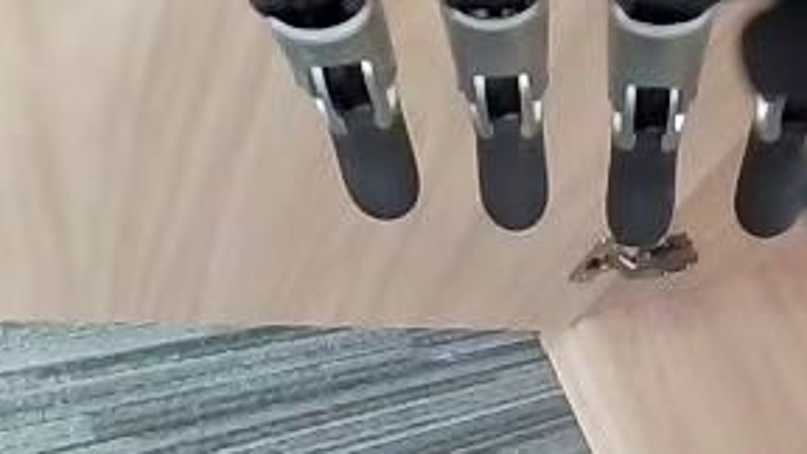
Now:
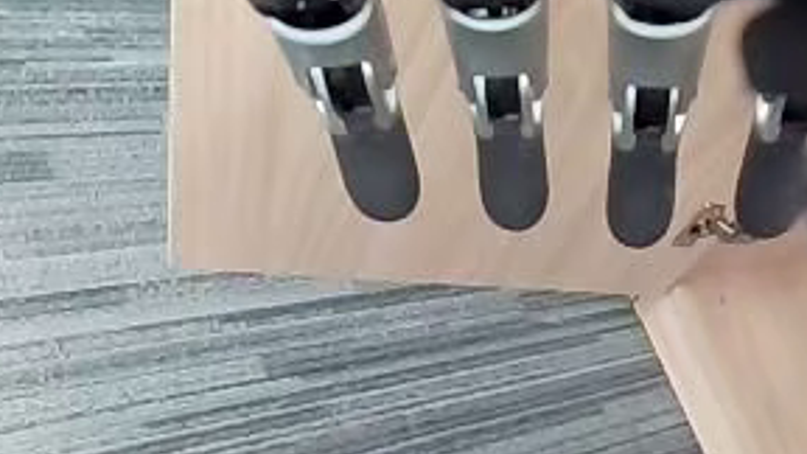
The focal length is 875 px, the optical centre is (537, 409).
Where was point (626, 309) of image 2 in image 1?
[530, 342]
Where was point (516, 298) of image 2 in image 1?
[402, 334]
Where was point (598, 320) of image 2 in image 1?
[498, 356]
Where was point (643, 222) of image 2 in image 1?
on the gripper
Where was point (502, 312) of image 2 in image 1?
[386, 350]
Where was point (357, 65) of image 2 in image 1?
on the gripper
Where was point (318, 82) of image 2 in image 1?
on the gripper
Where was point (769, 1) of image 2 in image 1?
on the gripper
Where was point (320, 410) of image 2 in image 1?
out of view
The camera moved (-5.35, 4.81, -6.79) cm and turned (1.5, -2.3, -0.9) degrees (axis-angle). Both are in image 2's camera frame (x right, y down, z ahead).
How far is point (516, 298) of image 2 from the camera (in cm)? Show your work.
In image 1: (402, 334)
Lens distortion: small
With the camera's turn undone = (402, 334) rotated by (-1.5, 2.3, 0.9) degrees = (439, 356)
Shift in x = 439 − 516 = -77 px
Pixels from centre = 439 − 537 = -98 px
Depth = (focal length × move right − pixels from centre × move ahead) ÷ shift = (875 × (-5.35) − (-98) × (-6.79)) ÷ (-77) = (-4681.25 − 665.42) ÷ (-77) = -5346.67 ÷ (-77) = 69.4 cm
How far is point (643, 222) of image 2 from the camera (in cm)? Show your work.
In image 1: it moves with the camera, so can't triangulate
Estimated depth ≈ 19.5 cm
